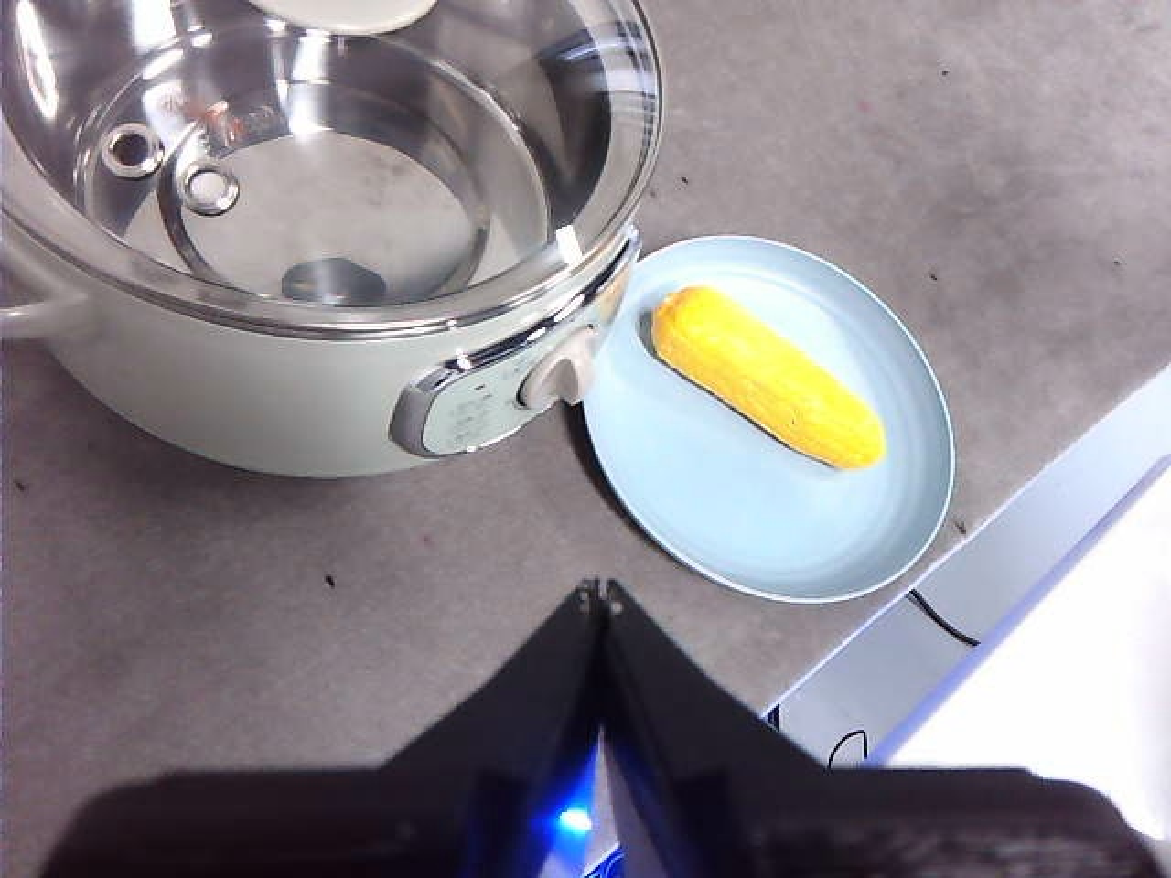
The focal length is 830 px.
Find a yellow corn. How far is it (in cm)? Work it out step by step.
Pixel: (767, 374)
Opposite edges: (659, 303), (882, 454)
Apparent span = sqrt((882 - 659)^2 + (454 - 303)^2) = 269 px
Real span ≈ 13.5 cm
Depth = focal length * real span / apparent span = 830 * 13.5 / 269 = 41.7 cm
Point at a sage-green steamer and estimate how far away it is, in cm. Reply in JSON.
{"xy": [238, 392], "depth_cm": 27.3}
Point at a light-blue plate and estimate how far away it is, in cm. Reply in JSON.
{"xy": [732, 522], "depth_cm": 40.3}
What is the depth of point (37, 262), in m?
0.247
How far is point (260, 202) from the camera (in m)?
0.366
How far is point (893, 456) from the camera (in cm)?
43.5
